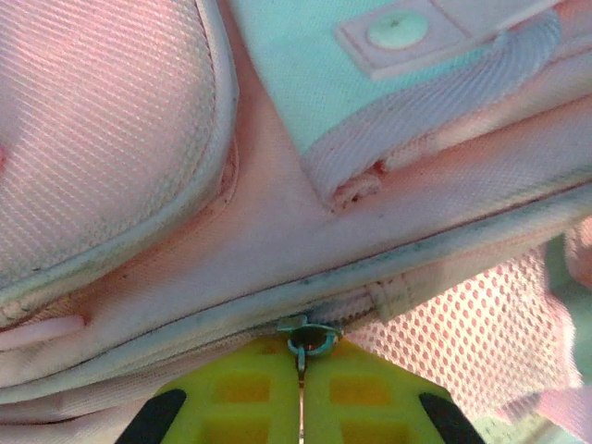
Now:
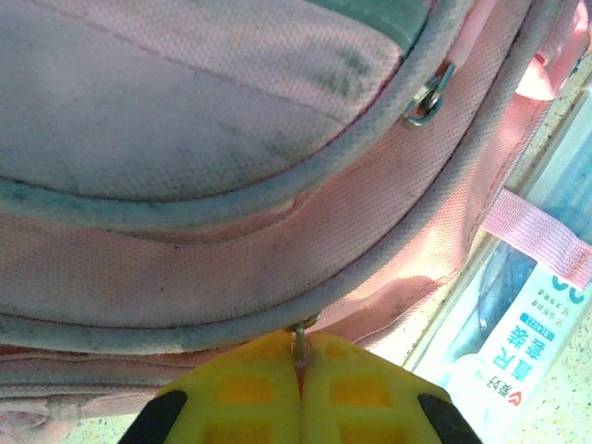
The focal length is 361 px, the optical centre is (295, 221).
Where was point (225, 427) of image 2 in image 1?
on the gripper
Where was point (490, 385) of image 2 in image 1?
out of view
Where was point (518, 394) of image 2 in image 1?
out of view
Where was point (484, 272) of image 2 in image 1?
out of view
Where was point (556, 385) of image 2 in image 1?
out of view
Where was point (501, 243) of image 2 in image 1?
out of view
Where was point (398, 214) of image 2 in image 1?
out of view
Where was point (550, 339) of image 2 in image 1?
out of view
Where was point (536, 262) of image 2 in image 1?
out of view
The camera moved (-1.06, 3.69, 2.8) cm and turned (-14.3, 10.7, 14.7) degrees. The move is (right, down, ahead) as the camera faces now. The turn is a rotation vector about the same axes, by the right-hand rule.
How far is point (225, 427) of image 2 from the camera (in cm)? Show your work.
Same point in image 1: it moves with the camera, so can't triangulate
Depth by eye ≈ 5.8 cm
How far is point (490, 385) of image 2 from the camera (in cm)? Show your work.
Same point in image 1: out of view, so can't triangulate
Depth by eye ≈ 21.9 cm
